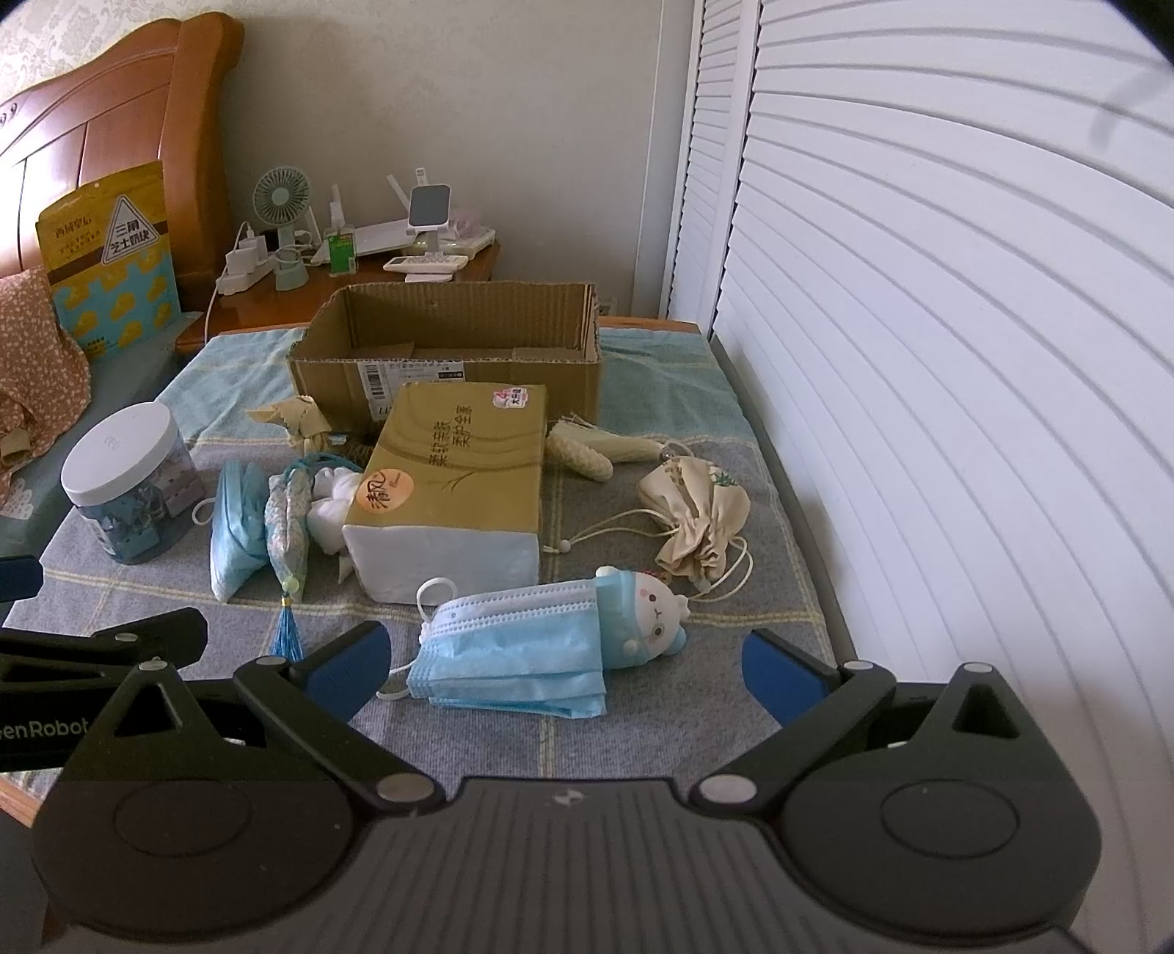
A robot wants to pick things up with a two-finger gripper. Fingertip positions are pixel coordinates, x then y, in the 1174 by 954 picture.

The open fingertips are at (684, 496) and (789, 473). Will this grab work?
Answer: No

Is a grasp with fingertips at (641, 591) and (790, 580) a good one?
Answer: No

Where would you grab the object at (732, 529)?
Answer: [[638, 537], [760, 525]]

